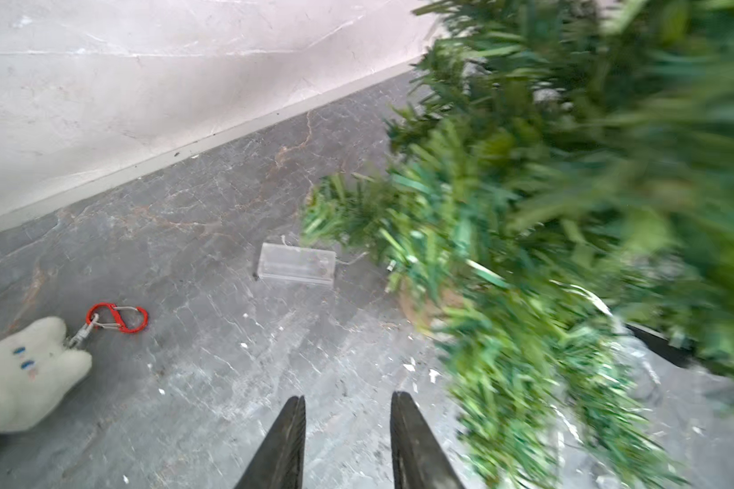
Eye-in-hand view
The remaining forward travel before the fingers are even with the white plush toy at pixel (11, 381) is 87 millimeters.
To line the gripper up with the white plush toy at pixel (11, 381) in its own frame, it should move 241 millimeters left and 90 millimeters down.
